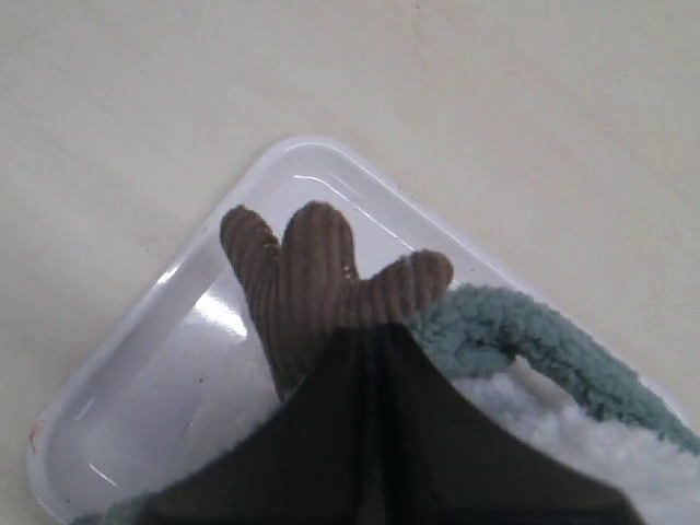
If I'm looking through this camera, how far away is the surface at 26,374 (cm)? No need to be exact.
22 centimetres

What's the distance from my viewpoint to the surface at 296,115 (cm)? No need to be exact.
27 centimetres

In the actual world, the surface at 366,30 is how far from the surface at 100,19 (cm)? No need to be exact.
13 centimetres

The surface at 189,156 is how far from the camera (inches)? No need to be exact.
10 inches

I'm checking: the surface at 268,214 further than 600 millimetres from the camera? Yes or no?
no

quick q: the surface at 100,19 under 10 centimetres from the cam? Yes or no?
no

